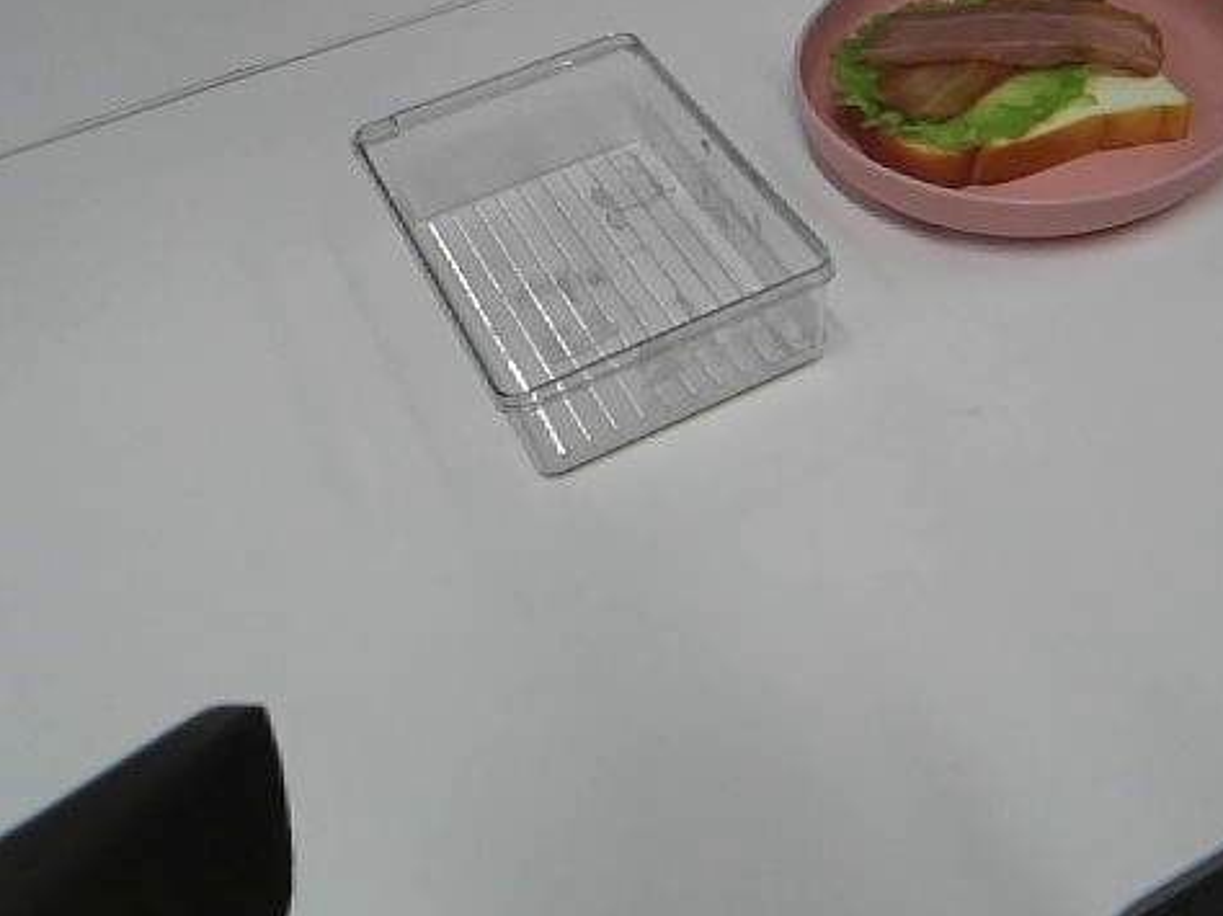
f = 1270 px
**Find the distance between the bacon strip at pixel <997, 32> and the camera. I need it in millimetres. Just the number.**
571

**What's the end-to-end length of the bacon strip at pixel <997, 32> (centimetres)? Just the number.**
12.7

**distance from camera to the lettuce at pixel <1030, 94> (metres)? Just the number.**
0.553

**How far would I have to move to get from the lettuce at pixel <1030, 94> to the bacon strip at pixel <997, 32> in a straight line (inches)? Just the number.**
1.5

